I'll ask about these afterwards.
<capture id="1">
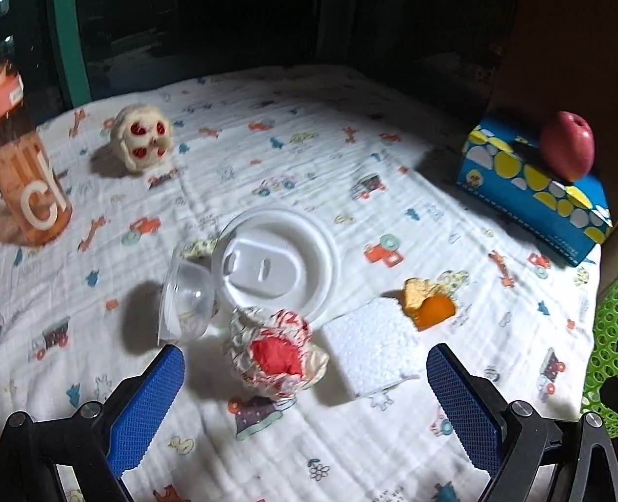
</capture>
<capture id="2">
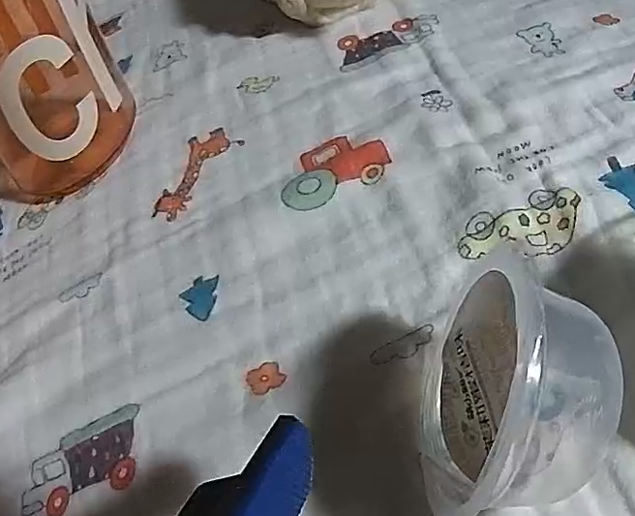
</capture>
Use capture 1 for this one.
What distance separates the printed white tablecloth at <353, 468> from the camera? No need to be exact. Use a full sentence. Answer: The printed white tablecloth at <353, 468> has a depth from the camera of 16 cm.
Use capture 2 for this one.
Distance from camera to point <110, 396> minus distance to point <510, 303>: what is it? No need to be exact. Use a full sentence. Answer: Seen from the camera, point <110, 396> lies further off than point <510, 303> by about 8 cm.
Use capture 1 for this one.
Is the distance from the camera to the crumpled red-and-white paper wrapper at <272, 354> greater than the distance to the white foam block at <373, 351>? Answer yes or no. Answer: no
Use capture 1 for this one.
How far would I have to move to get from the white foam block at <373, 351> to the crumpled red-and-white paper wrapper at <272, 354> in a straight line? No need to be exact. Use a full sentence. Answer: The segment joining the white foam block at <373, 351> and the crumpled red-and-white paper wrapper at <272, 354> has a length of 7 cm.
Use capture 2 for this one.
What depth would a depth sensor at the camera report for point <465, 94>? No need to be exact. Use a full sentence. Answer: From where the picture was taken, point <465, 94> is about 25 cm away.
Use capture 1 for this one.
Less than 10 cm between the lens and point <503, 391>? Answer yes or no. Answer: no
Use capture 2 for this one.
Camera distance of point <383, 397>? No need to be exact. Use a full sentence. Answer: In camera coordinates, point <383, 397> has a depth of 18 cm.
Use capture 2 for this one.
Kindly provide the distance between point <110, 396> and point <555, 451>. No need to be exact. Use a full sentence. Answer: Between point <110, 396> and point <555, 451>, the distance is 15 cm.
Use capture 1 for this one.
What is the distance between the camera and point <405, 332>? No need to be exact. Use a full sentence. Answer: The estimated depth of point <405, 332> from the camera is 20 cm.
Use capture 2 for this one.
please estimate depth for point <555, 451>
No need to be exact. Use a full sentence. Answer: The camera is separated from point <555, 451> by 12 cm.
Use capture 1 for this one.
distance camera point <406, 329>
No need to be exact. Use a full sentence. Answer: Point <406, 329> is at a depth of 20 cm.
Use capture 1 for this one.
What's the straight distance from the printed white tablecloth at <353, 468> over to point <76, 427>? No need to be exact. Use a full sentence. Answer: The straight-line distance between the printed white tablecloth at <353, 468> and point <76, 427> is 17 cm.
